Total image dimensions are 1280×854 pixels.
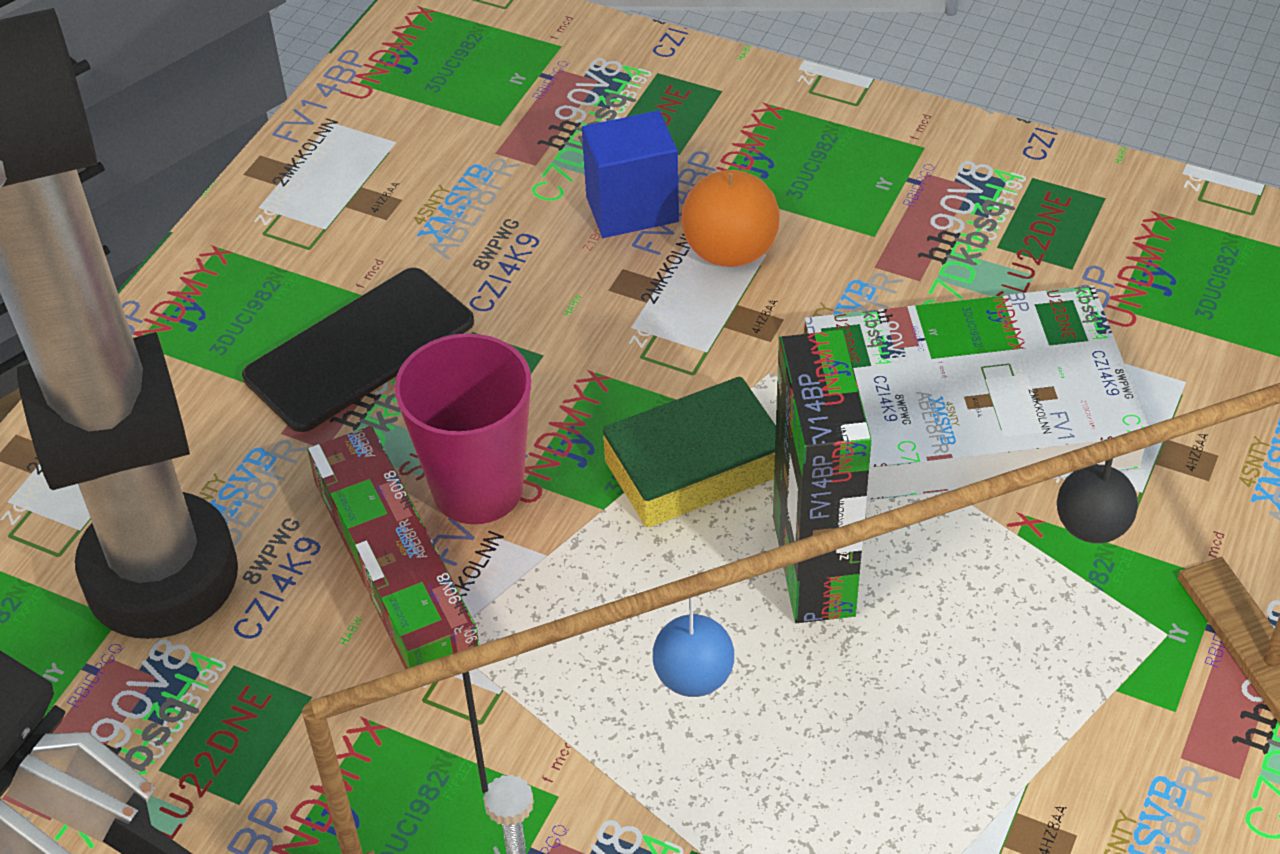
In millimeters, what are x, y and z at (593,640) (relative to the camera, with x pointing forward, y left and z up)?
(1251, 29, -132)

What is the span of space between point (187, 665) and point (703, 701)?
319 mm

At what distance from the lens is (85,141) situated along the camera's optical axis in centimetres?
92.7

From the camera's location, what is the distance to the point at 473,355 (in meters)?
1.292

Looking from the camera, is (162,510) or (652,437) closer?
(162,510)

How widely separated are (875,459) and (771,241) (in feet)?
0.714

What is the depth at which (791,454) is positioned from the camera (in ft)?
3.881

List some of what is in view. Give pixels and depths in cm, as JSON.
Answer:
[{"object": "book", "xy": [985, 386], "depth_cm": 133.4}, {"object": "cup", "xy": [467, 401], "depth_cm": 131.8}]

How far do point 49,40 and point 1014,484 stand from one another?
19.34 inches

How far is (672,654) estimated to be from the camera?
0.960 metres

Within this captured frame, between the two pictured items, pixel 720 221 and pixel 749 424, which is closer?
pixel 749 424

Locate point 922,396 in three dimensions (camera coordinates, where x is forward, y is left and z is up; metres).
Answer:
(1.330, -0.186, 0.020)

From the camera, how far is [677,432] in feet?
4.317

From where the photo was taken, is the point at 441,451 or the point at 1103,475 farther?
the point at 441,451

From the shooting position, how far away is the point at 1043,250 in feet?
4.809

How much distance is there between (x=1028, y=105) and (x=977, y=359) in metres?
1.740

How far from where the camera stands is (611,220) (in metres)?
1.474

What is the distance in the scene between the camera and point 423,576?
124.1cm
